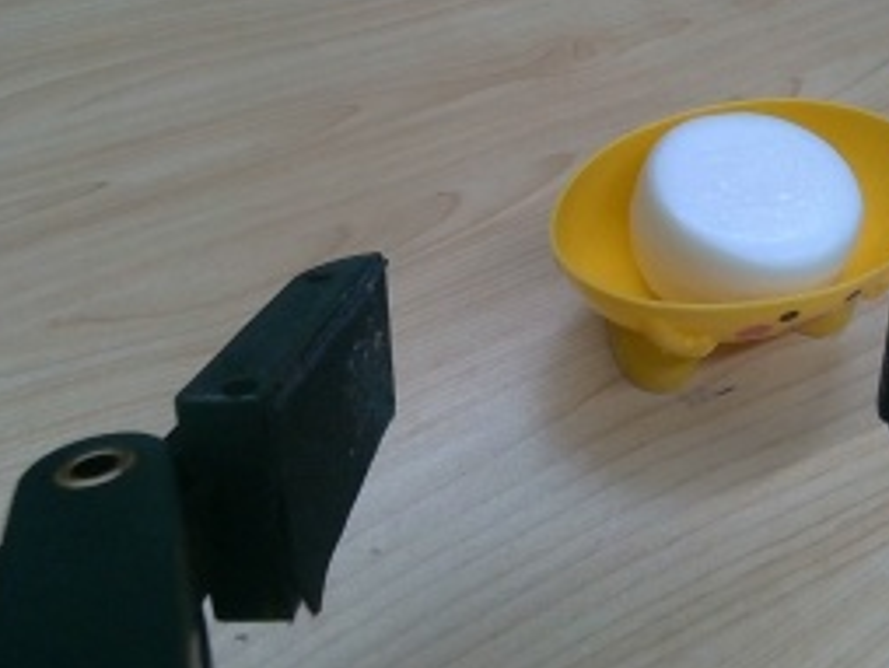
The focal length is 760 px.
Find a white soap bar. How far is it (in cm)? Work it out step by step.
Pixel: (747, 204)
Endpoints: (635, 206), (862, 206)
Apparent span = 862 - 635 = 227 px
Real span ≈ 6.4 cm
Depth = focal length * real span / apparent span = 760 * 6.4 / 227 = 21.4 cm
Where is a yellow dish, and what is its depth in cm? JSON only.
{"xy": [670, 334], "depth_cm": 20.7}
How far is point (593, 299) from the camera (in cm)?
21.0
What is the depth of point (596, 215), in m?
0.228
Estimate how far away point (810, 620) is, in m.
0.205
